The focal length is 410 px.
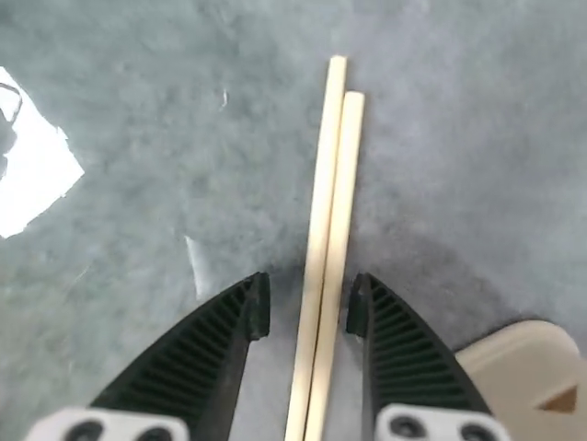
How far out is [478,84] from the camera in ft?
0.384

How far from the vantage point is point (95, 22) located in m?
0.106

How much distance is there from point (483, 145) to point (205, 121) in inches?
3.16

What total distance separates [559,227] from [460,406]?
0.079m

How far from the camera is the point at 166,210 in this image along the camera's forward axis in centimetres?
11.8

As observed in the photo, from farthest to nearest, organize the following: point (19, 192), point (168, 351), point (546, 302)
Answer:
point (546, 302)
point (19, 192)
point (168, 351)

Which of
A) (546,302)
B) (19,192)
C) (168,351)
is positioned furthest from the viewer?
(546,302)

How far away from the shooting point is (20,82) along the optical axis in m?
0.108

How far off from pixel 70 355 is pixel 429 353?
0.104 metres

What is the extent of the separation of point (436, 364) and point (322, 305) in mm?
42

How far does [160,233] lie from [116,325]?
0.032 metres

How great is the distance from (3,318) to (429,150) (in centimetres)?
13.3

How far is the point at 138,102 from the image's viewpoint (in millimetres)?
111

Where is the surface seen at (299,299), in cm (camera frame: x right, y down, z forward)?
(0.2, 2.5, 12.8)

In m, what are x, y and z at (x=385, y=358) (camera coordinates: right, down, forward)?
(0.020, 0.031, 0.092)

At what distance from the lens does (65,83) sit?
0.109 m

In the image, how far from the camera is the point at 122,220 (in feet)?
0.388

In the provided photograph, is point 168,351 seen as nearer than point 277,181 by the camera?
Yes

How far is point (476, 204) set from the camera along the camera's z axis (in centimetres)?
12.6

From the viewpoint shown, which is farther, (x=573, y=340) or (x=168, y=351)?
(x=573, y=340)

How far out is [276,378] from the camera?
0.441ft

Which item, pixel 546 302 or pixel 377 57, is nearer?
pixel 377 57

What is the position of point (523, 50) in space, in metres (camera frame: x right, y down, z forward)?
(0.065, -0.048, 0.116)
